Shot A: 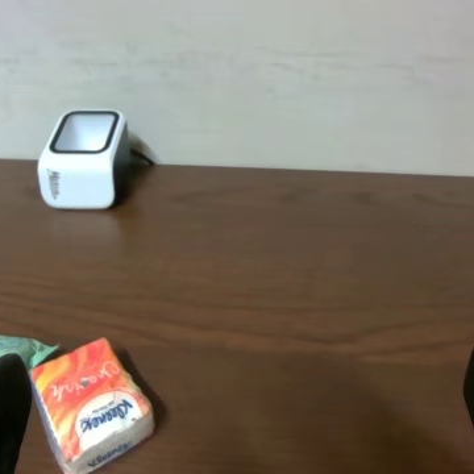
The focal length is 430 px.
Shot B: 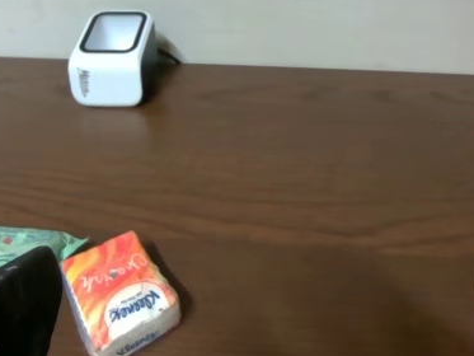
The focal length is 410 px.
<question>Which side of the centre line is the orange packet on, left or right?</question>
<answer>left</answer>
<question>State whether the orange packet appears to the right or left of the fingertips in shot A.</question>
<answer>left</answer>
